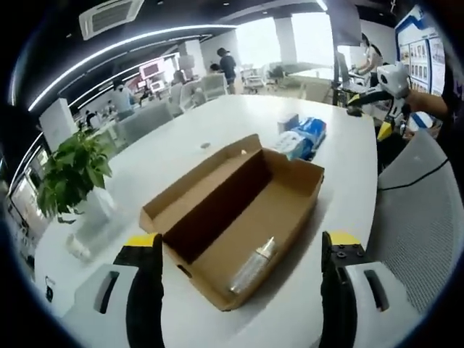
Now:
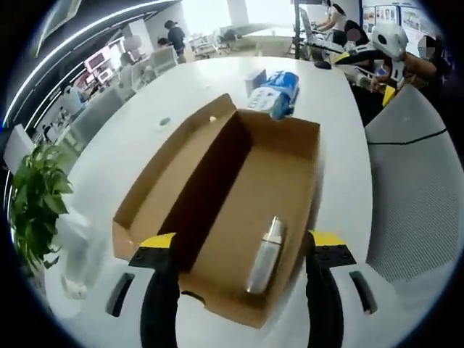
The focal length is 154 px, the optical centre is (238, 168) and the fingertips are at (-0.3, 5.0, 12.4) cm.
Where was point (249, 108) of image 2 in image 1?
[273, 148]
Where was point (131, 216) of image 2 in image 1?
[157, 212]
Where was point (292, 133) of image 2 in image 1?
[300, 173]
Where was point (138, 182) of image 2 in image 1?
[170, 188]
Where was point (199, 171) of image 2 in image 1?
[218, 191]
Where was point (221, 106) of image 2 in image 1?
[250, 143]
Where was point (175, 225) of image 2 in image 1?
[185, 228]
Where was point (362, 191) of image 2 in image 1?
[358, 230]
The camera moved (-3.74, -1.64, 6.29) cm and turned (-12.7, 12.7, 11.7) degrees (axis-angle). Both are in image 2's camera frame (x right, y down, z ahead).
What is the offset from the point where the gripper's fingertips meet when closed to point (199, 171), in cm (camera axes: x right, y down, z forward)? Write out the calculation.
In image 1: (218, 191)
Lens distortion: too large to triangulate
Depth: about 21.1 cm
Right of the camera = (x - centre x) * depth / focal length = (199 - 238) * 21.1 / 154 = -5.3 cm
Down from the camera = (y - centre y) * depth / focal length = (171 - 168) * 21.1 / 154 = 0.4 cm
From the fingertips = (right, down, depth) - fingertips = (-5.3, 0.4, 21.1) - (-0.3, 5.0, 12.4) = (-5.0, -4.6, 8.7) cm
Between the fingers? no
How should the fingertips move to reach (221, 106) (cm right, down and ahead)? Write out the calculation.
In image 1: (250, 143)
Lens distortion: too large to triangulate
Depth: about 28.7 cm
Right of the camera: about -3.4 cm
Down from the camera: about -12.2 cm
From the fingertips = (right, down, depth) - fingertips = (-3.4, -12.2, 28.7) - (-0.3, 5.0, 12.4) = (-3.1, -17.2, 16.3) cm
Between the fingers? no
